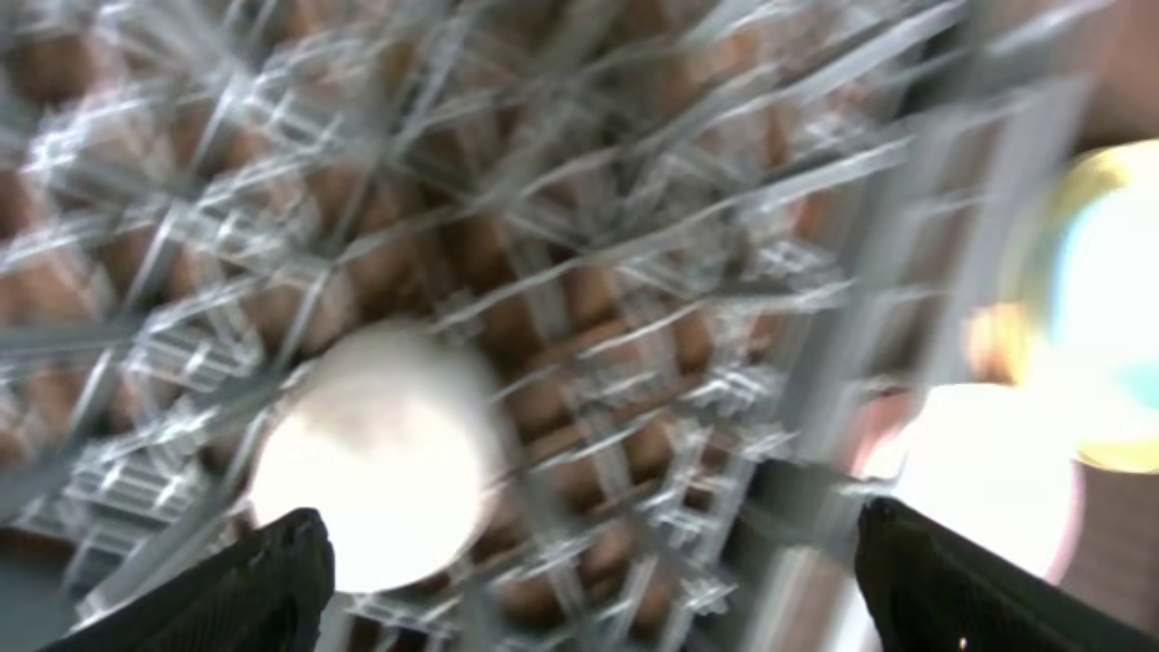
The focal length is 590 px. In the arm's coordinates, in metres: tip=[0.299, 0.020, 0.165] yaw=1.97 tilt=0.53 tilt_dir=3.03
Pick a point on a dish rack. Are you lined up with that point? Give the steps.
Dish rack: pixel (678, 196)
Going straight down, the gripper lands at: (476, 403)
Gap right in the image ≈ 0.088 m
Gap up in the image ≈ 0.094 m
Image right, in the arm's axes = (cos(yaw), sin(yaw)) = (cos(1.97), sin(1.97)) = (-0.389, 0.921)
Image up, in the arm's axes = (-sin(yaw), cos(yaw)) = (-0.921, -0.389)
Move = gap right · image right + gap up · image up = 0.088 · (-0.389, 0.921) + 0.094 · (-0.921, -0.389) = (-0.121, 0.044) m
Goal = tip + move = (0.299, 0.020) + (-0.121, 0.044) = (0.178, 0.064) m
Distance to move = √((-0.121)² + 0.044²) = 0.129 m
Lined up (within 0.02 m)? 0.129 ≥ 0.02, so no
